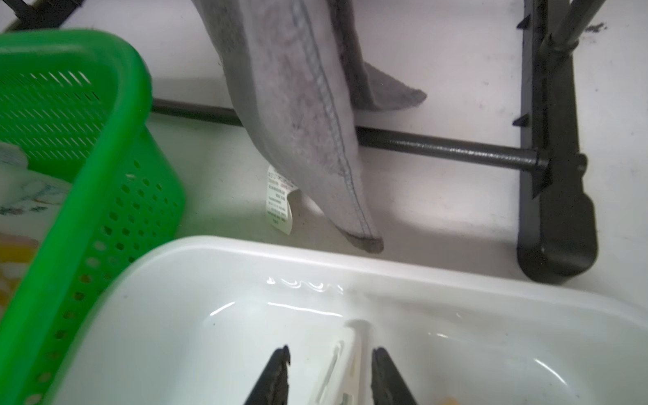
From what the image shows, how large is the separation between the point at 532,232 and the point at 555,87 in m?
0.103

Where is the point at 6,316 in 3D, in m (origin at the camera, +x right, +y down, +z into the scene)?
(-0.103, 0.035, 0.091)

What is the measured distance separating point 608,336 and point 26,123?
14.22 inches

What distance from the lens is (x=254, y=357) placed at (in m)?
0.162

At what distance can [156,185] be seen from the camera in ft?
0.558

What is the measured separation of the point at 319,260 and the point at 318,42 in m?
0.076

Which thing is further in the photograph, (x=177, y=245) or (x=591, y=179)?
(x=591, y=179)

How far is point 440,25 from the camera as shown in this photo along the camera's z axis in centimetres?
25.9

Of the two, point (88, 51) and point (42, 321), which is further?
point (88, 51)

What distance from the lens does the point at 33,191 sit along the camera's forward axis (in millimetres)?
195

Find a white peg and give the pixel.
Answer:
(337, 387)

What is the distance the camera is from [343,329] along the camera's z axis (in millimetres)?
160

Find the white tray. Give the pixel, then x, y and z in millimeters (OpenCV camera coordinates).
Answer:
(235, 255), at (-40, 22, 126)

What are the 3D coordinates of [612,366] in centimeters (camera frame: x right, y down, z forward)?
(11.3, 6.0, 10.6)

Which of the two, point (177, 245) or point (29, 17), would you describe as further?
point (29, 17)

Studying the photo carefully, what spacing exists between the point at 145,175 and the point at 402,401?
161 millimetres

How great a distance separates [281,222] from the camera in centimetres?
18.5

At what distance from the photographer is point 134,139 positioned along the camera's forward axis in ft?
0.422

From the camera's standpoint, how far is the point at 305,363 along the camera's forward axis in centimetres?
15.7
